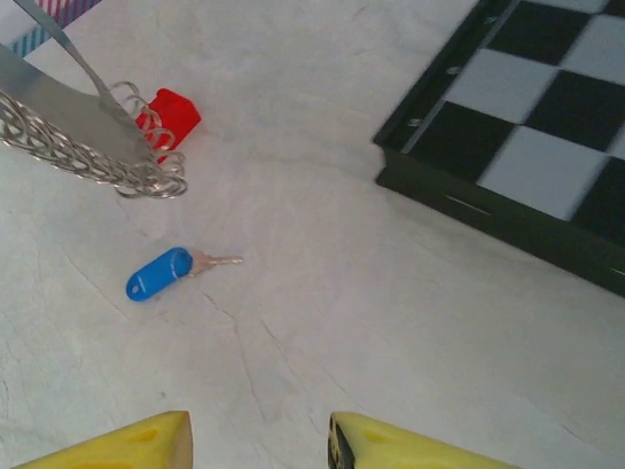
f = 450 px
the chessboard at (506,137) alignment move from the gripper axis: 0.124 m right, then 0.032 m up
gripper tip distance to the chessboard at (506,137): 0.205 m
